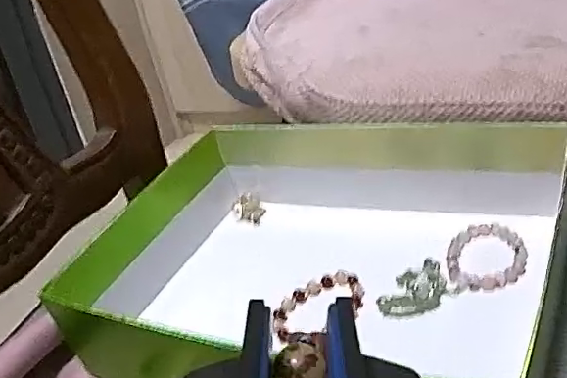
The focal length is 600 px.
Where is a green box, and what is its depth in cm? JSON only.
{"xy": [152, 305], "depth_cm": 41.0}
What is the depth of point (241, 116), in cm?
151.6
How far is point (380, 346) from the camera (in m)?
0.327
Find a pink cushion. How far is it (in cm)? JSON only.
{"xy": [527, 39], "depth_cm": 47.1}
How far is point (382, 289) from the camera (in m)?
0.368
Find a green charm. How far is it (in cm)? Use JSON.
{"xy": [423, 287], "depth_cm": 35.7}
